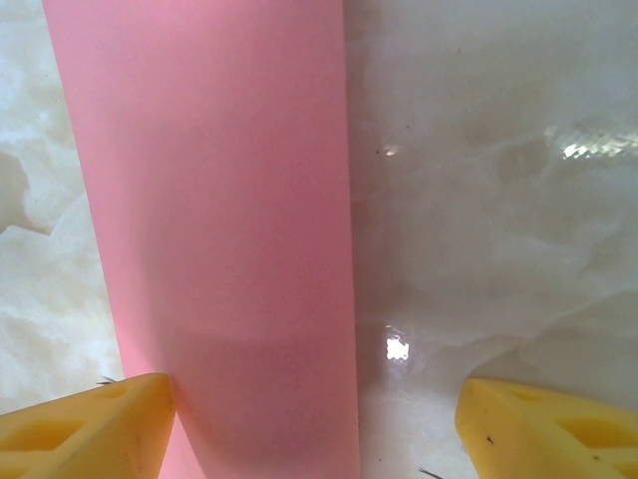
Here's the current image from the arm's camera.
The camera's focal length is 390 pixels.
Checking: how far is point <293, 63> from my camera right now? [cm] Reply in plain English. The distance between the lens and point <293, 63> is 8.1 cm.
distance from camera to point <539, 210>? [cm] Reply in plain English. The camera sees point <539, 210> at a depth of 7.5 cm.
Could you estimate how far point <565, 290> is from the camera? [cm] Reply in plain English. Measured from the camera, point <565, 290> is 7.7 cm away.
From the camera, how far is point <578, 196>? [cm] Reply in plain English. The depth at point <578, 196> is 7.2 cm.
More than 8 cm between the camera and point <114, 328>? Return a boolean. true
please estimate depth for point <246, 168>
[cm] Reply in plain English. Along the camera's viewing axis, point <246, 168> is 8.7 cm out.
